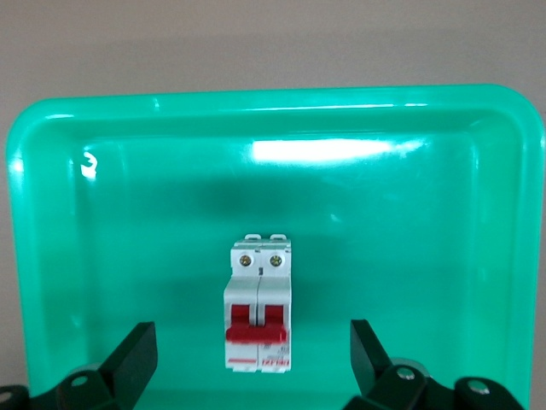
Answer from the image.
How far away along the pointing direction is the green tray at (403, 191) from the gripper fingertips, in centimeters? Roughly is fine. 7 cm forward.
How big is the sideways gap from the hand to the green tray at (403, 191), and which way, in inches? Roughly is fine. Just about 4 in right.
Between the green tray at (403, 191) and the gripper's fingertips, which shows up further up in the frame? The green tray at (403, 191) is further up in the frame.
